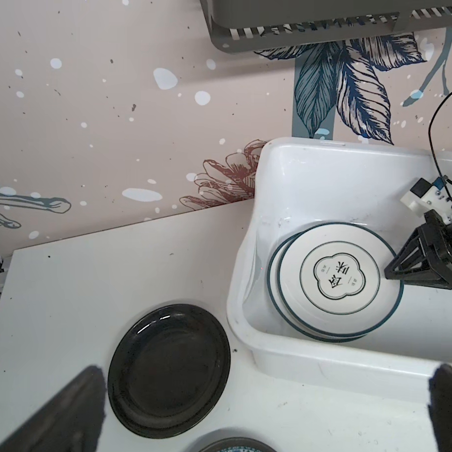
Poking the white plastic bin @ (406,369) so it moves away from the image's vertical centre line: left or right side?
left
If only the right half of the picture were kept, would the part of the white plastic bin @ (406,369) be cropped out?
no
